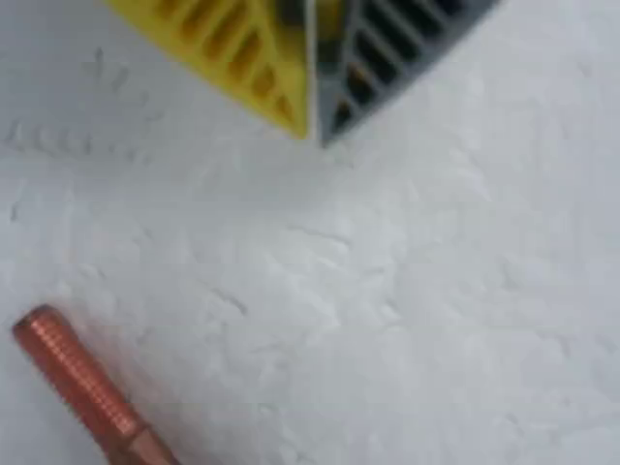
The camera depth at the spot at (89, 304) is 5.5 inches.
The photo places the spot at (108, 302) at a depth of 5.5 inches.
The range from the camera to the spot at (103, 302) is 5.5 inches.
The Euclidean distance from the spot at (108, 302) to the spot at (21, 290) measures 1.1 inches.
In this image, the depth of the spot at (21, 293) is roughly 5.5 inches.
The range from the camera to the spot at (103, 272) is 5.6 inches.
